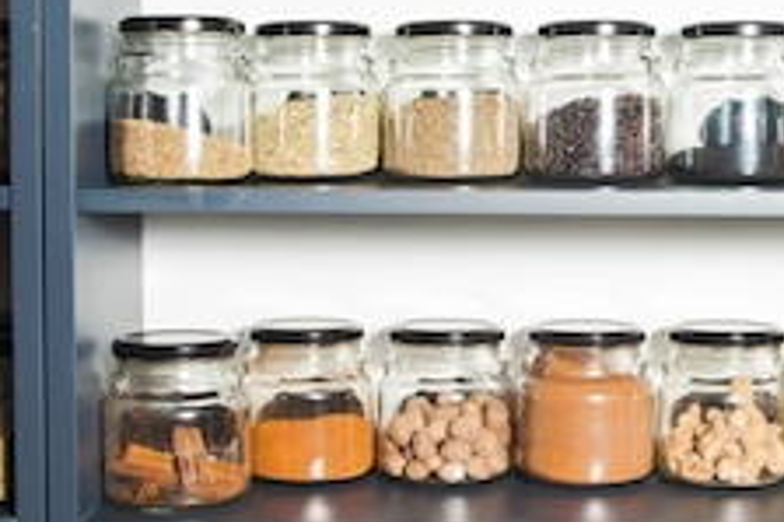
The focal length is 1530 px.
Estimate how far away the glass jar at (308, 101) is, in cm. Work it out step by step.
Opposite edges: (315, 20), (315, 181)
Real size ≈ 15.7 cm
Size in the image = 181 − 20 = 161 px
Depth = focal length × real size / size in the image = 1530 × 15.7 / 161 = 149.2 cm
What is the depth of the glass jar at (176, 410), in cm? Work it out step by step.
Opposite edges: (173, 330), (173, 512)
Real size ≈ 17.6 cm
Size in the image = 512 − 330 = 182 px
Depth = focal length × real size / size in the image = 1530 × 17.6 / 182 = 148.0 cm
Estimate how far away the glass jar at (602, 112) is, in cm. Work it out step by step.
Opposite edges: (595, 19), (595, 186)
Real size ≈ 16.2 cm
Size in the image = 186 − 19 = 167 px
Depth = focal length × real size / size in the image = 1530 × 16.2 / 167 = 148.4 cm
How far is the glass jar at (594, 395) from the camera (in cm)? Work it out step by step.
Opposite edges: (585, 323), (585, 488)
Real size ≈ 16.3 cm
Size in the image = 488 − 323 = 165 px
Depth = focal length × real size / size in the image = 1530 × 16.3 / 165 = 151.1 cm
